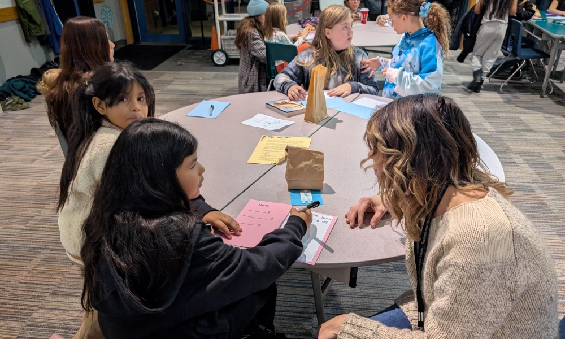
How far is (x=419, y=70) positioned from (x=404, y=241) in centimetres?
150

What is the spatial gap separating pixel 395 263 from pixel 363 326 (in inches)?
49.3

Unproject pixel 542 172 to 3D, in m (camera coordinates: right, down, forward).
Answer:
(2.03, 0.02, 3.00)

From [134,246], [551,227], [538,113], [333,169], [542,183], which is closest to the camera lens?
[134,246]

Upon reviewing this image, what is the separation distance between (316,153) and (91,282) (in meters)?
0.82

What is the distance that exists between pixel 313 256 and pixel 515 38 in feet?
14.7

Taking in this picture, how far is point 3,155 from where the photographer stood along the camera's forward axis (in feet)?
10.8

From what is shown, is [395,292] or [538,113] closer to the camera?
[395,292]

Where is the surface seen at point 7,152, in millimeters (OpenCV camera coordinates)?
(-2395, -150, 3352)

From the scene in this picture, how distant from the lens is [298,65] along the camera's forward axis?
2686 mm

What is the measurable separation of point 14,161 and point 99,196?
9.23 ft

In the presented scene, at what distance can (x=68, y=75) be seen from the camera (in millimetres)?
2016

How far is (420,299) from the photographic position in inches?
40.9

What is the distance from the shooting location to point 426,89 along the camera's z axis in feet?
7.52

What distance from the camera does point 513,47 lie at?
176 inches

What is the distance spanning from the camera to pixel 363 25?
472 centimetres

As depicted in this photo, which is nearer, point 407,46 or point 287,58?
point 407,46

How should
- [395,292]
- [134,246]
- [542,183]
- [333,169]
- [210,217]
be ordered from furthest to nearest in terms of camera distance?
[542,183] → [395,292] → [333,169] → [210,217] → [134,246]

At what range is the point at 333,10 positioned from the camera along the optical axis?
2457 mm

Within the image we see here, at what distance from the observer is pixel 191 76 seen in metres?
5.38

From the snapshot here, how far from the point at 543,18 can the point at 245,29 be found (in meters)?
3.96

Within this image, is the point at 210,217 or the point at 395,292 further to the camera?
the point at 395,292

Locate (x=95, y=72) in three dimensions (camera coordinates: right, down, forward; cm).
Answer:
(-78, -41, 161)
